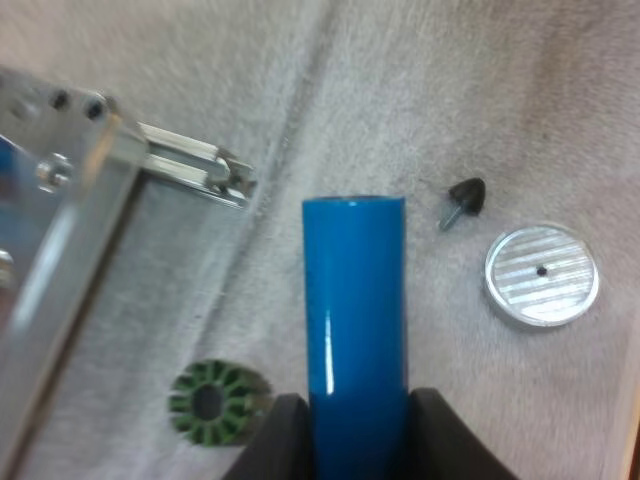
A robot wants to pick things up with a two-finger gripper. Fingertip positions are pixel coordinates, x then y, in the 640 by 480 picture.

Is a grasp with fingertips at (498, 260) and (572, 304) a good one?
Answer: No

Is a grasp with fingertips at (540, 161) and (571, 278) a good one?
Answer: No

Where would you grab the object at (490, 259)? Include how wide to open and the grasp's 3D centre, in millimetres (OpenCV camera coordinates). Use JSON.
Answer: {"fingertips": [[469, 244], [604, 323]], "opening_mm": 71, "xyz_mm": [96, 15, 292]}

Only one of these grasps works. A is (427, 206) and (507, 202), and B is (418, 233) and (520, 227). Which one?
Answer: A

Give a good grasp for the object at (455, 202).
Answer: [[428, 204], [506, 199]]

